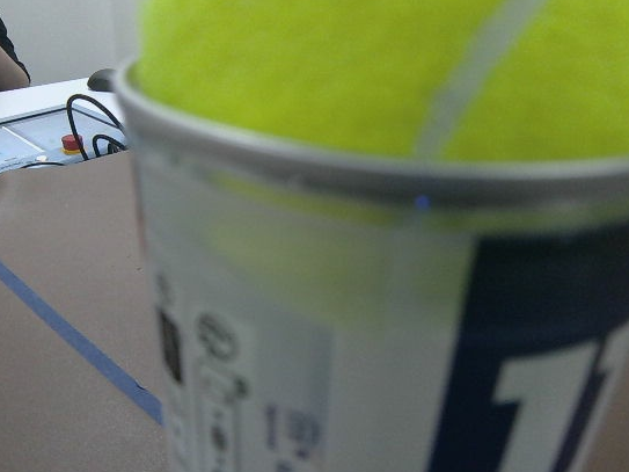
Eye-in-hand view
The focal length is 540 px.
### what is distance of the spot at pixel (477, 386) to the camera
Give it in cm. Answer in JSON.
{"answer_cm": 10.9}

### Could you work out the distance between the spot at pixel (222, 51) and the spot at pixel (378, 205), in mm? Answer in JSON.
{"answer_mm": 59}

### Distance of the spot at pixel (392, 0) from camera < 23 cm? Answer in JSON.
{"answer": true}

